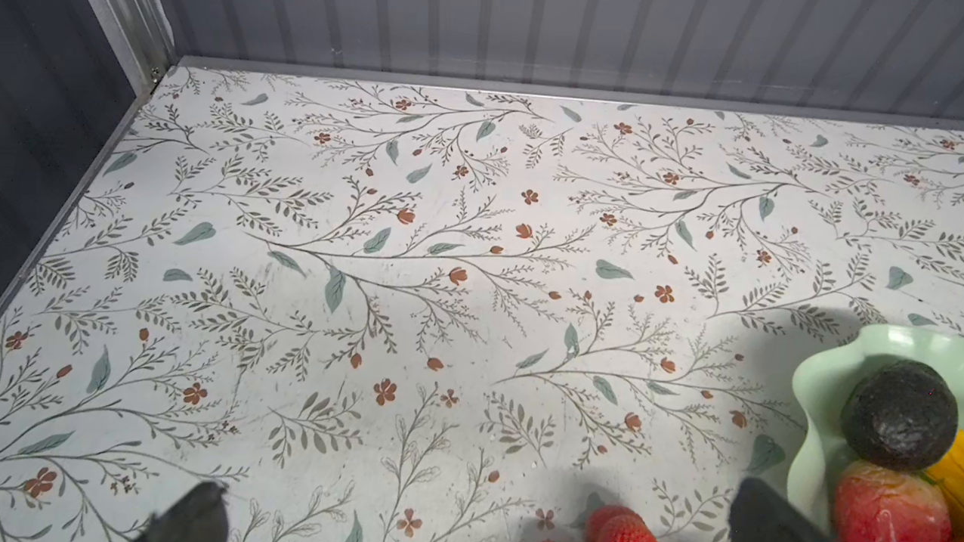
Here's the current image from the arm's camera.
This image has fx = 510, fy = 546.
If the robot kept only the left half of the image, would the avocado still be visible?
A. yes B. no
B. no

Would a gripper starting at the left edge of the image have less or more risk of hitting the avocado than one at the right edge?
A. less B. more
A. less

